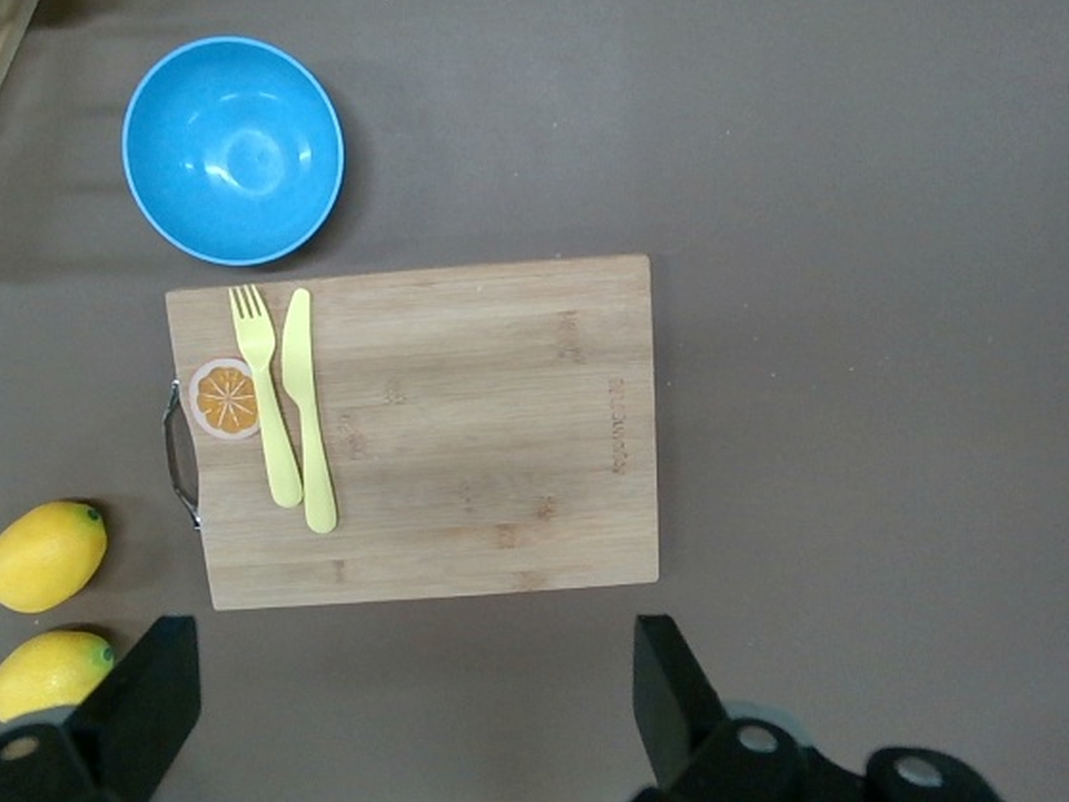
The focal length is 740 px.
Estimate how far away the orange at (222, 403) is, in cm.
52.7
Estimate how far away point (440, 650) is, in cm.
56.0
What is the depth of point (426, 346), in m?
0.51
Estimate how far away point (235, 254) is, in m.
0.47
